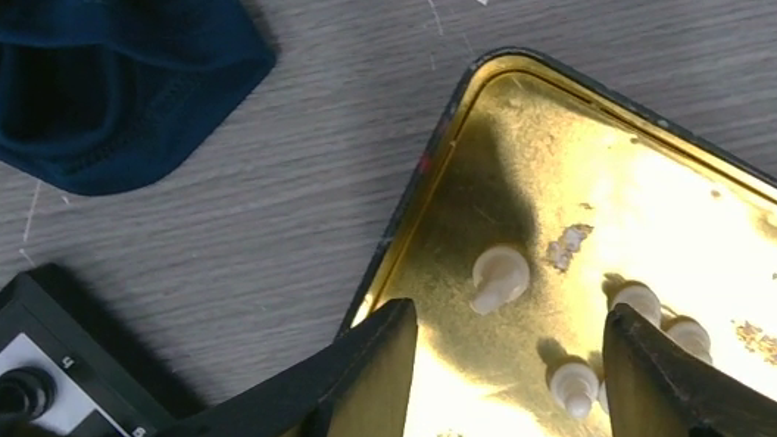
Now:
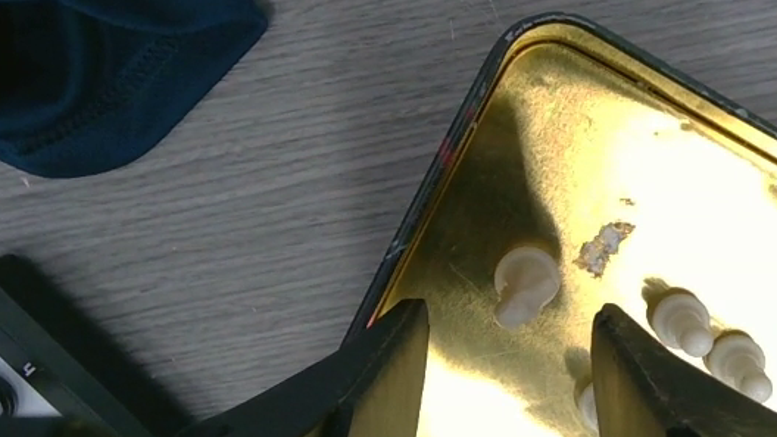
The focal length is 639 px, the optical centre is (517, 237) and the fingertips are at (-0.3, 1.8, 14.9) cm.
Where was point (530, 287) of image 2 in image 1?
[501, 280]
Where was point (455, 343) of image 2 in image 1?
[440, 334]
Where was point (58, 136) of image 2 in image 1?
[96, 158]
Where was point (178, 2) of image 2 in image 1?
[200, 44]
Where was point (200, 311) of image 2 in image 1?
[216, 310]
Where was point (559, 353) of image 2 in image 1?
[532, 341]
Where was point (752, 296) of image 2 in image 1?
[699, 286]
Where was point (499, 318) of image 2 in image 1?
[477, 310]
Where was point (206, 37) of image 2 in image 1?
[223, 73]
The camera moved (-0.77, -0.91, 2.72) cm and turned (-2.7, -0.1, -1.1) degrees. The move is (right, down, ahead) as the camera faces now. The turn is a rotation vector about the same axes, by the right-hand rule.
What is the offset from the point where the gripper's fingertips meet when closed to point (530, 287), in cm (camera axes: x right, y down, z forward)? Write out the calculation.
In image 1: (501, 280)
Lens distortion: small
Corrected for the turn = (501, 280) rotated by (2.7, 0.1, 1.1) degrees = (502, 250)
Shift in y = 250 − 287 = -37 px
Pixels from centre = 250 − 237 = 13 px
Depth = (focal length × move down − pixels from centre × move ahead) / shift = (639 × (-0.91) − 13 × 2.72) / (-37) = (-581.49 − 35.36) / (-37) = -616.85 / (-37) = 16.7 cm
Right of the camera = (x − centre x) × depth / focal length = (530 − 517) × 16.7 / 639 = 0.3 cm
Down from the camera = (y − centre y) × depth / focal length = (287 − 237) × 16.7 / 639 = 1.3 cm
Offset = (right, down, depth) − fingertips = (0.3, 1.3, 16.7) − (-0.3, 1.8, 14.9) = (0.6, -0.5, 1.8) cm
Between the fingers? maybe
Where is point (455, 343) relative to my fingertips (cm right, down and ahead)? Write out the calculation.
In image 1: (440, 334)
Lens distortion: small
Corrected for the turn = (440, 334) rotated by (2.7, 0.1, 1.1) degrees = (440, 302)
Shift in y = 302 − 343 = -41 px
Pixels from centre = 302 − 237 = 65 px
Depth = (focal length × move down − pixels from centre × move ahead) / shift = (639 × (-0.91) − 65 × 2.72) / (-41) = (-581.49 − 176.8) / (-41) = -758.29 / (-41) = 18.5 cm
Right of the camera = (x − centre x) × depth / focal length = (455 − 517) × 18.5 / 639 = -1.8 cm
Down from the camera = (y − centre y) × depth / focal length = (343 − 237) × 18.5 / 639 = 3.1 cm
Offset = (right, down, depth) − fingertips = (-1.8, 3.1, 18.5) − (-0.3, 1.8, 14.9) = (-1.5, 1.3, 3.6) cm
Between the fingers? no
